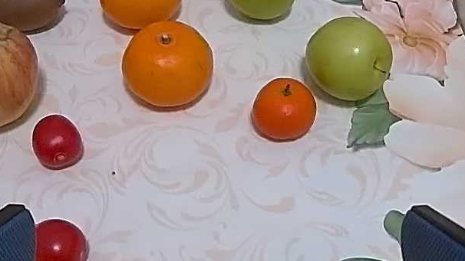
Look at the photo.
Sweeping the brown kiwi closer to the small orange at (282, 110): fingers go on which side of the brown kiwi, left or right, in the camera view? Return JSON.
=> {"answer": "left"}
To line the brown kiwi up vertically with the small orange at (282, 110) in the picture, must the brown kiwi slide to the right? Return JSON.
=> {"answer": "yes"}
